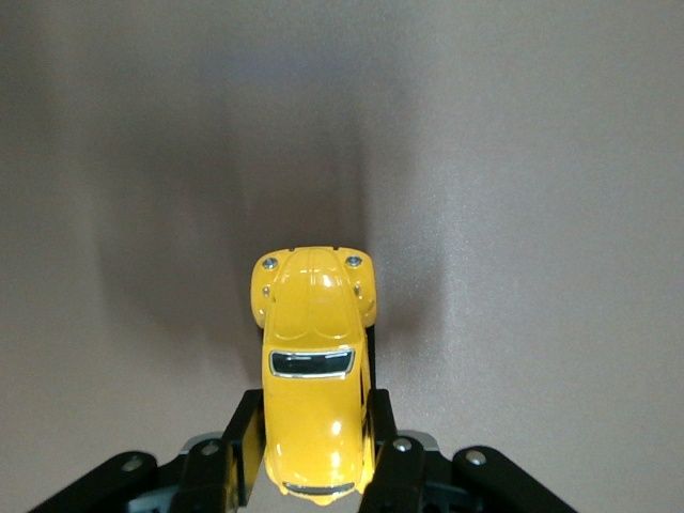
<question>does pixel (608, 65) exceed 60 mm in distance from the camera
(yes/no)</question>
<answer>yes</answer>
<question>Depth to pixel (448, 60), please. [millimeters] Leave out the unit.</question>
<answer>153</answer>
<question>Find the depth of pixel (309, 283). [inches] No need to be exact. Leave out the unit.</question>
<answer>6</answer>
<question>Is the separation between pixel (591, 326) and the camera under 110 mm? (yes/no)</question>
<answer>no</answer>
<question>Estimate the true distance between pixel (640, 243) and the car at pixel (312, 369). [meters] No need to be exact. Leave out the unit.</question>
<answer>0.14</answer>
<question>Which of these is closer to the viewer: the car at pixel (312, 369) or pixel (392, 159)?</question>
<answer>car at pixel (312, 369)</answer>
